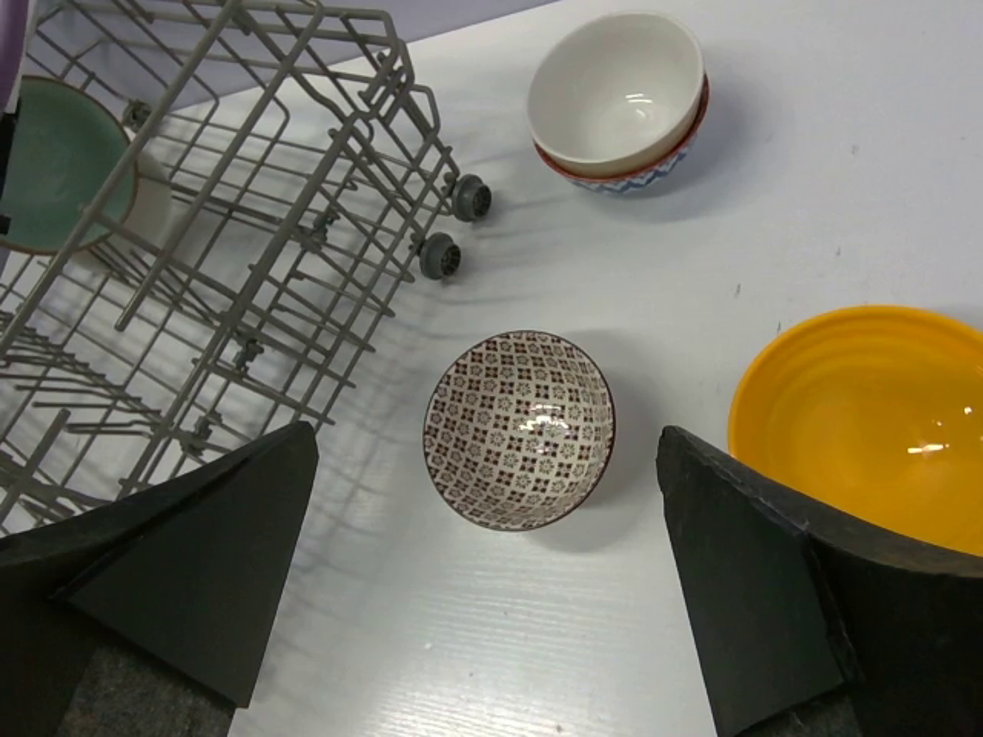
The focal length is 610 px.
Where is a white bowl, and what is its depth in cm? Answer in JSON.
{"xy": [612, 103], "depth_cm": 41.8}
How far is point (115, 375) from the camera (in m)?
0.54
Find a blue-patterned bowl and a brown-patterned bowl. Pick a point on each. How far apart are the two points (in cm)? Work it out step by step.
Blue-patterned bowl: at (636, 180), depth ≈ 38.6 cm
Brown-patterned bowl: at (519, 413), depth ≈ 38.5 cm
Difference in the image plane ≈ 16.7 cm
Depth difference = 38.6 − 38.5 = 0.1 cm
Straight-line distance = √(difference in the image plane² + depth difference²) = √(16.7² + 0.1²) = 16.7 cm
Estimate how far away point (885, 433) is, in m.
0.30
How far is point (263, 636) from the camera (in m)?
0.12
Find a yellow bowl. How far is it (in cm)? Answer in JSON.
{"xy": [857, 410], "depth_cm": 30.6}
